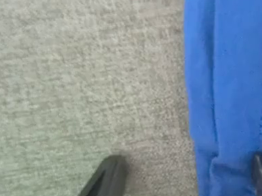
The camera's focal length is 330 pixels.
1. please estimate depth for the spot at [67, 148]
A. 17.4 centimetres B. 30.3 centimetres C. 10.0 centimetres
C. 10.0 centimetres
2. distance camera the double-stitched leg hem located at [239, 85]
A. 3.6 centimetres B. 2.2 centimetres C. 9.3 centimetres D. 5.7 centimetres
C. 9.3 centimetres
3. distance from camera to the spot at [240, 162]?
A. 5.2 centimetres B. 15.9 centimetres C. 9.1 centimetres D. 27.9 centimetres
C. 9.1 centimetres
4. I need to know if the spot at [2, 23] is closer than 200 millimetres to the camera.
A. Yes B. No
A. Yes
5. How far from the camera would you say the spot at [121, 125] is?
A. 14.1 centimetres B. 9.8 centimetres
B. 9.8 centimetres
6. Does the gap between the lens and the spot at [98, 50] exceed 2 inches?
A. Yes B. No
A. Yes
